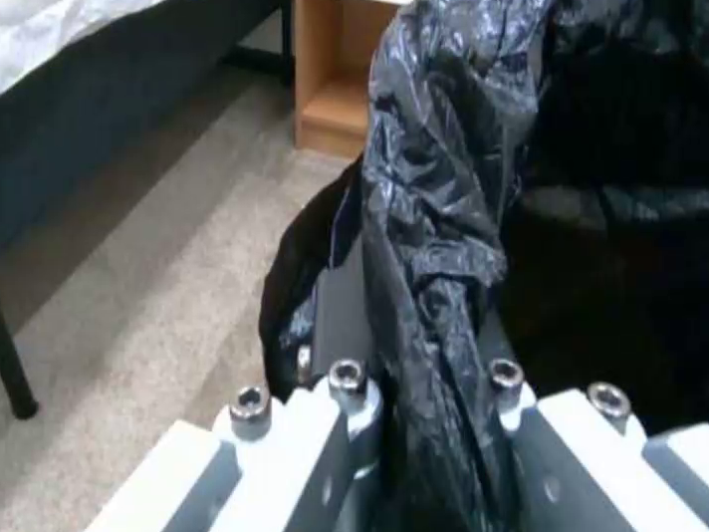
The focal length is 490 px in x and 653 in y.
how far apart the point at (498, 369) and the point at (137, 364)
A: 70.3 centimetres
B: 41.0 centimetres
A
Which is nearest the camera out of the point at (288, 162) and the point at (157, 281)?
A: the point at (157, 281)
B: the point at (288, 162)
A
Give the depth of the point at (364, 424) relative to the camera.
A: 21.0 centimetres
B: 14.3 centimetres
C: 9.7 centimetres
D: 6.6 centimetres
C
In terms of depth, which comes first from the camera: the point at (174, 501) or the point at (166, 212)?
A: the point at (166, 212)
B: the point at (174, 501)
B
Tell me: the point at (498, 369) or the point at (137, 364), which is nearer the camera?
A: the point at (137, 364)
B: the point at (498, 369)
B
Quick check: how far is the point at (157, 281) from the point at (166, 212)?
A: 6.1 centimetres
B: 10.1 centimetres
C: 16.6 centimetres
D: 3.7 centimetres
C
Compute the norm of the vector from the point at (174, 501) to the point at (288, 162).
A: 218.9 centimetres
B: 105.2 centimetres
B
